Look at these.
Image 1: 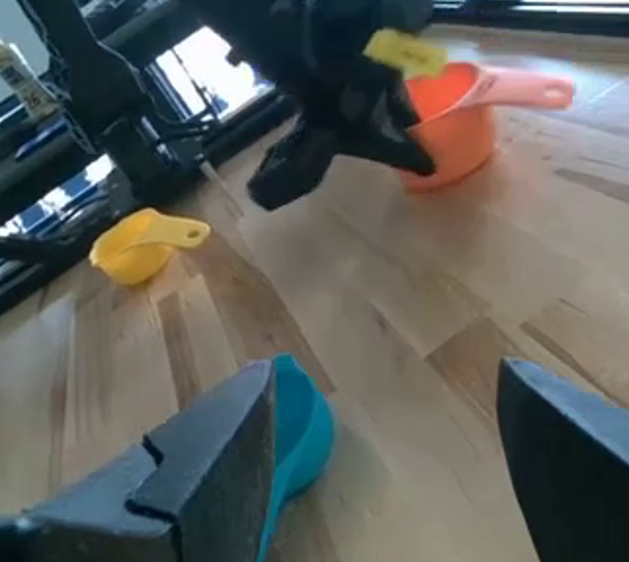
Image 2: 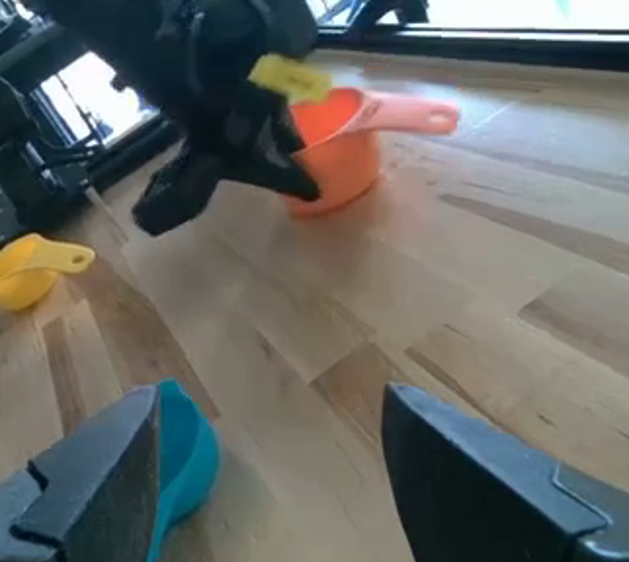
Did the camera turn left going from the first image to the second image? No
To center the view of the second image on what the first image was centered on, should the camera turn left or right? Left
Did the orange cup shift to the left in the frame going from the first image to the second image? Yes
